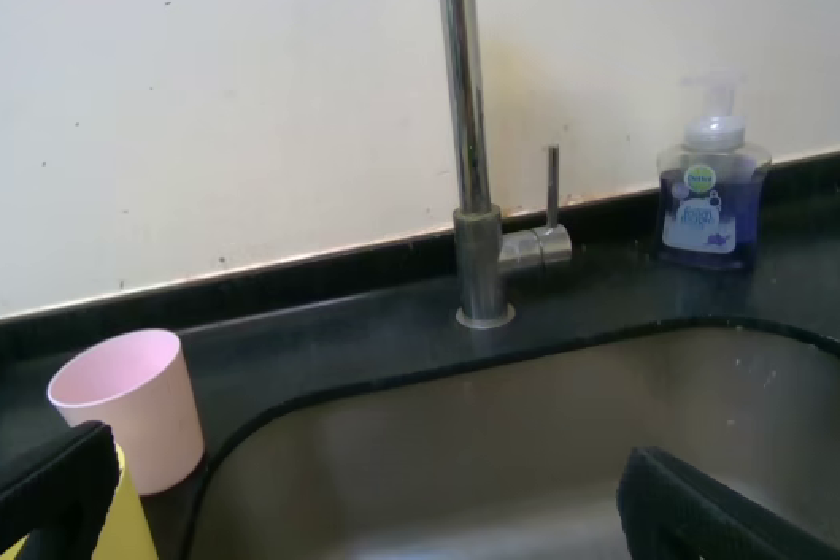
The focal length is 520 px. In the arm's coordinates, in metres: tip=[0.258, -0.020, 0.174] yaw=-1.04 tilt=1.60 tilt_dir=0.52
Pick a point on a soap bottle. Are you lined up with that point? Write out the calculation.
Soap bottle: pixel (715, 176)
Going straight down, the gripper lands: below the picture
Offset right in the picture ≈ 0.259 m
Offset up in the picture ≈ 0.340 m
Picture right, in the arm's axes = (cos(yaw), sin(yaw)) = (cos(-1.04), sin(-1.04)) = (0.506, -0.862)
Picture up, in the arm's axes = (-sin(yaw), cos(yaw)) = (0.862, 0.506)
Move = offset right * picture right + offset up * picture up = 0.259 * (0.506, -0.862) + 0.340 * (0.862, 0.506) = (0.424, -0.051) m
New position = tip + move = (0.258, -0.020) + (0.424, -0.051) = (0.682, -0.071) m
Distance to move = sqrt(0.424^2 + (-0.051)^2) = 0.427 m
Lined up (within 0.02 m)? 0.427 >= 0.02, so no
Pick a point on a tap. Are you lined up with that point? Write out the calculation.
Tap: pixel (473, 164)
Going straight down, the gripper lands: below the picture
Offset right in the picture ≈ 0.066 m
Offset up in the picture ≈ 0.301 m
Picture right, in the arm's axes = (cos(yaw), sin(yaw)) = (cos(-1.04), sin(-1.04)) = (0.506, -0.862)
Picture up, in the arm's axes = (-sin(yaw), cos(yaw)) = (0.862, 0.506)
Move = offset right * picture right + offset up * picture up = 0.066 * (0.506, -0.862) + 0.301 * (0.862, 0.506) = (0.293, 0.095) m
New position = tip + move = (0.258, -0.020) + (0.293, 0.095) = (0.551, 0.075) m
Distance to move = sqrt(0.293^2 + 0.095^2) = 0.308 m
Lined up (within 0.02 m)? 0.308 >= 0.02, so no
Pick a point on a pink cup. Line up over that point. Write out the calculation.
Pink cup: pixel (134, 405)
Going straight down, the gripper lands: below the picture
Offset right in the picture ≈ -0.157 m
Offset up in the picture ≈ 0.155 m
Picture right, in the arm's axes = (cos(yaw), sin(yaw)) = (cos(-1.04), sin(-1.04)) = (0.506, -0.862)
Picture up, in the arm's axes = (-sin(yaw), cos(yaw)) = (0.862, 0.506)
Move = offset right * picture right + offset up * picture up = -0.157 * (0.506, -0.862) + 0.155 * (0.862, 0.506) = (0.054, 0.214) m
New position = tip + move = (0.258, -0.020) + (0.054, 0.214) = (0.312, 0.194) m
Distance to move = sqrt(0.054^2 + 0.214^2) = 0.221 m
Already lined up (within 0.02 m)? 0.221 >= 0.02, so no
